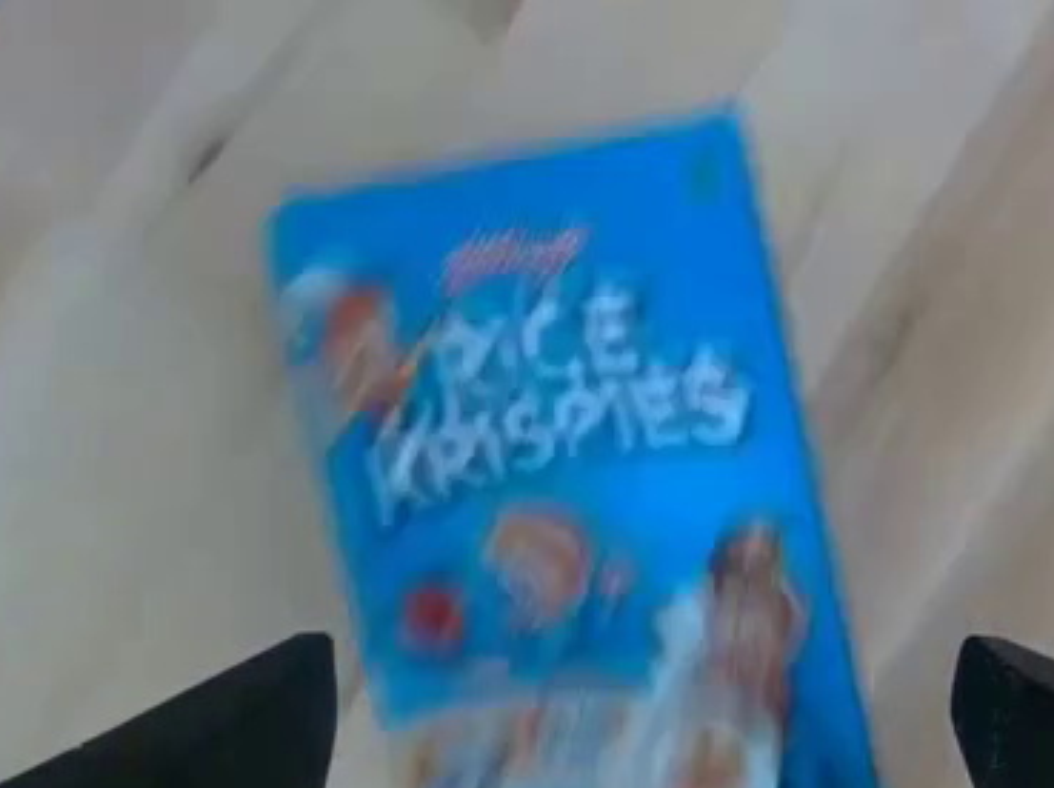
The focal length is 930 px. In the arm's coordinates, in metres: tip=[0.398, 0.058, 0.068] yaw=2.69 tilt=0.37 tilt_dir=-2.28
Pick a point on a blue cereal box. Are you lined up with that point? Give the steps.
Blue cereal box: at (532, 324)
Going straight down, the gripper lands at: (611, 639)
Offset right in the picture: about -0.012 m
Offset up in the picture: about 0.048 m
Picture right, in the arm's axes = (cos(yaw), sin(yaw)) = (cos(2.69), sin(2.69)) = (-0.900, 0.436)
Picture up, in the arm's axes = (-sin(yaw), cos(yaw)) = (-0.436, -0.900)
Move = offset right * picture right + offset up * picture up = -0.012 * (-0.900, 0.436) + 0.048 * (-0.436, -0.900) = (-0.010, -0.048) m
Goal = tip + move = (0.398, 0.058) + (-0.010, -0.048) = (0.388, 0.010) m
Distance to move = sqrt((-0.010)^2 + (-0.048)^2) = 0.049 m
Lined up (within 0.02 m)? 0.049 >= 0.02, so no
